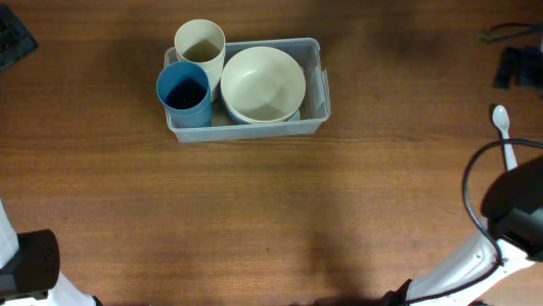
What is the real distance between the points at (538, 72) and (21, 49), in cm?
73.8
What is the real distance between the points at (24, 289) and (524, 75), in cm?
73.9
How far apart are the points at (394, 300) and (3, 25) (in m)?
0.664
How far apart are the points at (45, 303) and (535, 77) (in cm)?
75.2
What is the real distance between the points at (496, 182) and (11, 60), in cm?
60.7
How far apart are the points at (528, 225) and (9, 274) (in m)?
0.538
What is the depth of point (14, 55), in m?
0.559
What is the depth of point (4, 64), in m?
0.555
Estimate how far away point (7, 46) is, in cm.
55.6
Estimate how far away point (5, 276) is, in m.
0.400
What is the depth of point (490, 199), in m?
0.564
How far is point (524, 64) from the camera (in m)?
0.718
